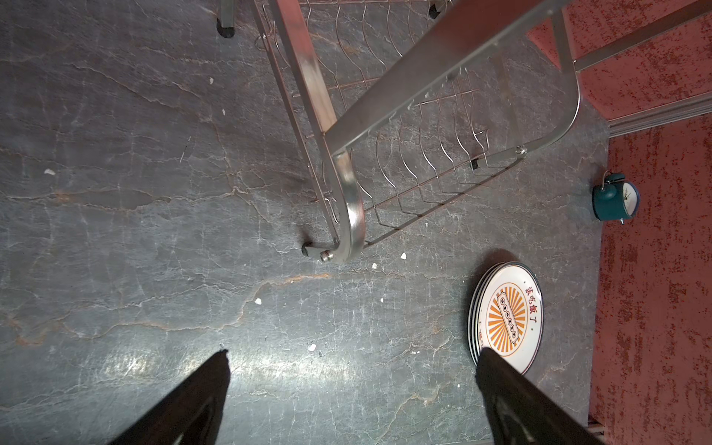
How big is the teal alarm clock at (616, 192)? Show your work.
True span ≈ 10.3 cm
Opposite edges: (612, 220), (619, 173)
Span in pixels = sqrt((619 - 612)^2 + (220 - 173)^2) = 48 px
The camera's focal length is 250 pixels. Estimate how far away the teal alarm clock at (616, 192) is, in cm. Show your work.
Distance = focal length * true span / span in pixels = 250 * 10.3 / 48 = 53.6 cm
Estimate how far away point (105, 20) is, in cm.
21.3
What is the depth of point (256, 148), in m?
0.264
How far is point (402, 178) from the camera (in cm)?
35.0
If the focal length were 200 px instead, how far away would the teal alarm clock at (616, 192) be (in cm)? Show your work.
Distance = focal length * true span / span in pixels = 200 * 10.3 / 48 = 42.9 cm
